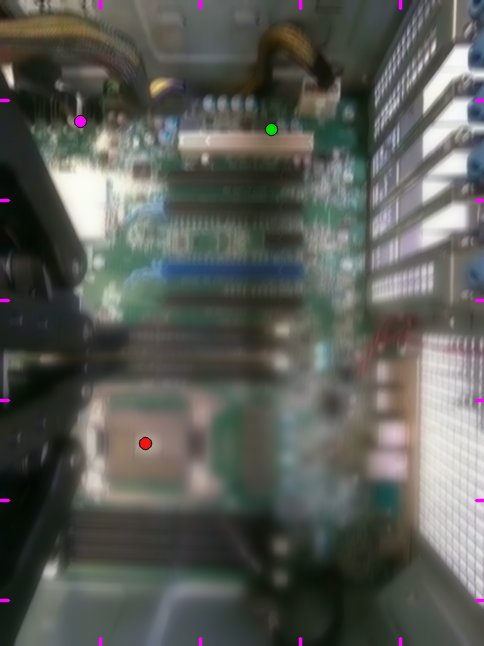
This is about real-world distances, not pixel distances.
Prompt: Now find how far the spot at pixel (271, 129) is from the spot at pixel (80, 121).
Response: 12.7 cm

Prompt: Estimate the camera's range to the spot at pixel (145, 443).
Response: 26.4 cm

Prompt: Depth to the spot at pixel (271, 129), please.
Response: 25.9 cm

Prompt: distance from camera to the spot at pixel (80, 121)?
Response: 26.2 cm

